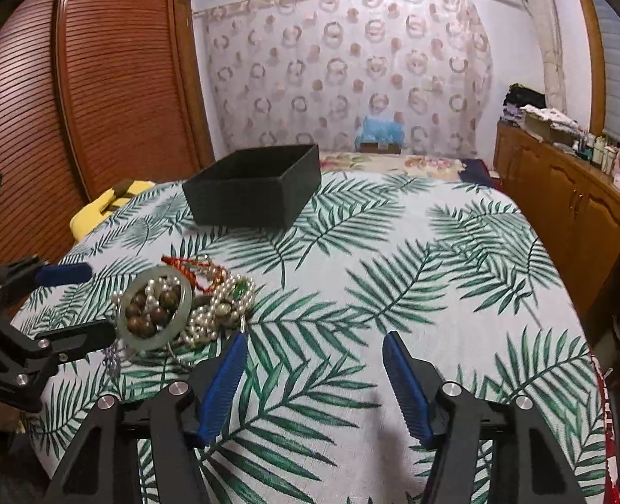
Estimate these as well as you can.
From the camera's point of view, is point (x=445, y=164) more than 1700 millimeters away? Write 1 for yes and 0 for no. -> 0
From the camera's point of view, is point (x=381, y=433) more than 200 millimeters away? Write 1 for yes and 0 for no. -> 0
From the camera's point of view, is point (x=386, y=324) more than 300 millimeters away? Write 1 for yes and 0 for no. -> 0
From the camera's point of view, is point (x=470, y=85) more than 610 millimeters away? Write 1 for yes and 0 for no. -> 1
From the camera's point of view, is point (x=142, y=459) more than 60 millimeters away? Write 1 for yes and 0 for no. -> 1
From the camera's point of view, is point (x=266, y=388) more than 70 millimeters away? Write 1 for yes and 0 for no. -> 1
